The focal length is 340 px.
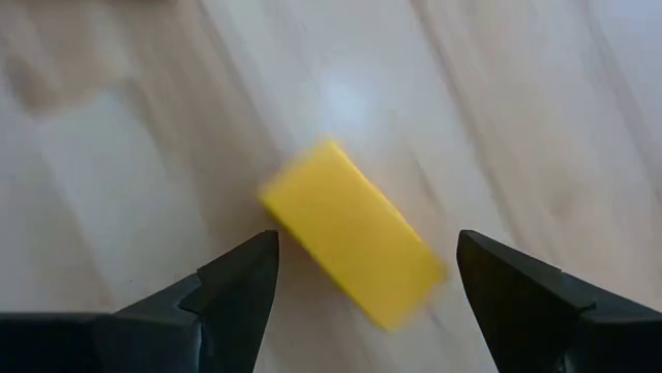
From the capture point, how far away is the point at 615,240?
14.4 centimetres

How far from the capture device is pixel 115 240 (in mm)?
127

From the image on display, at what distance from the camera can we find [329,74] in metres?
0.134

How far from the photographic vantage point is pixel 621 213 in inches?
5.66

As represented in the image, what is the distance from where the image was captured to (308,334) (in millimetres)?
133

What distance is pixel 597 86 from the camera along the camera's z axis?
5.64 inches

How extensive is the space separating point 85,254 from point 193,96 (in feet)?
0.238

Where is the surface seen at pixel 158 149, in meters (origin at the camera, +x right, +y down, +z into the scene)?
(-0.068, -0.015, 0.128)

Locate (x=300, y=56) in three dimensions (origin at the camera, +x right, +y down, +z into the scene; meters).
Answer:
(-0.014, -0.052, 0.133)

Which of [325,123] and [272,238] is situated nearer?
[272,238]

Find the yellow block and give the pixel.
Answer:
[352, 233]

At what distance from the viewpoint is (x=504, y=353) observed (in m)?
0.082

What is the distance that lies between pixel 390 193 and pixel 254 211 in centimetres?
5.4

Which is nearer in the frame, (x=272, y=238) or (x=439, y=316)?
(x=272, y=238)

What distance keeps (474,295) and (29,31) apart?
18.1 centimetres

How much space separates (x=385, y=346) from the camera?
0.443 ft

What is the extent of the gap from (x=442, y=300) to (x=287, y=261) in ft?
0.214
